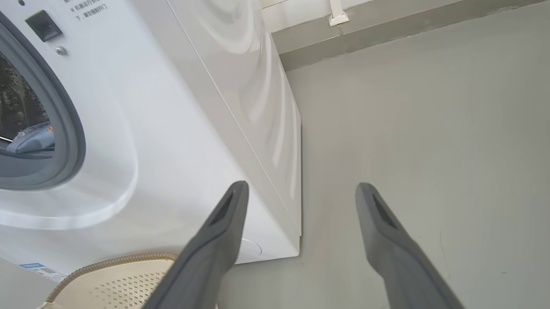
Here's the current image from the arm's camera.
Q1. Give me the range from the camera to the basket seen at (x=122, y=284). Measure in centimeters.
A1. 50 centimeters.

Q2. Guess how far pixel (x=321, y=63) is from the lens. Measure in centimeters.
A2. I'd estimate 96 centimeters.

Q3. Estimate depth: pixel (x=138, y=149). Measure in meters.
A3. About 0.31 meters from the camera.

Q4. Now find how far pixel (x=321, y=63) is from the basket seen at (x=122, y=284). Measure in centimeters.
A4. 84 centimeters

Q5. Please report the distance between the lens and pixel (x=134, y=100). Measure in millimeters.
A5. About 260 millimeters.

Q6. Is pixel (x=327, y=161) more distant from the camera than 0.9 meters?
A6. nope

